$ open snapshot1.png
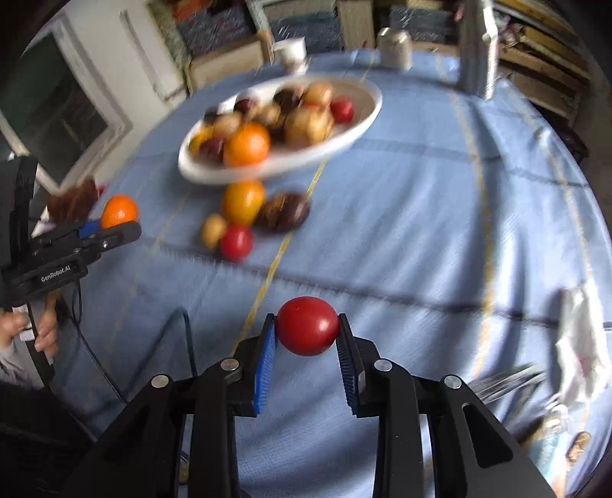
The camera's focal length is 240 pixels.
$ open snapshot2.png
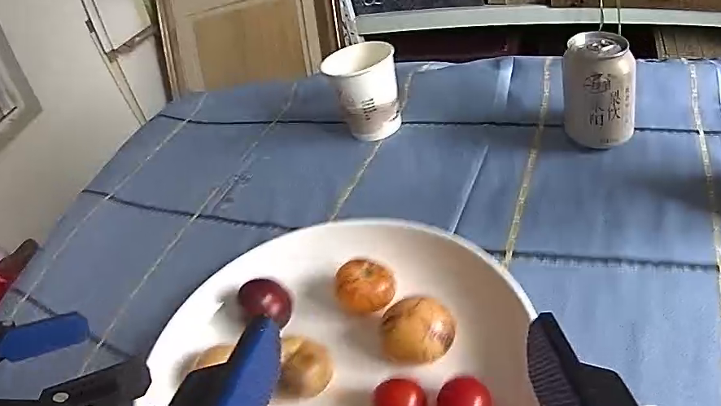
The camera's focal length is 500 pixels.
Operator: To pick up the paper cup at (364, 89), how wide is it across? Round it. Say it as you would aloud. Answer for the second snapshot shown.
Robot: Six centimetres
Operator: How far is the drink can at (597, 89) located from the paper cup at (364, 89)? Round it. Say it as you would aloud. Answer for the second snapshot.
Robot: Twenty-one centimetres
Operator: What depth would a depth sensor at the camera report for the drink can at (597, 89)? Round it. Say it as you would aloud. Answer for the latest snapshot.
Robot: Thirty-eight centimetres
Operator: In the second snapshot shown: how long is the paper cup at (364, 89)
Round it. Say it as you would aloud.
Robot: Ten centimetres
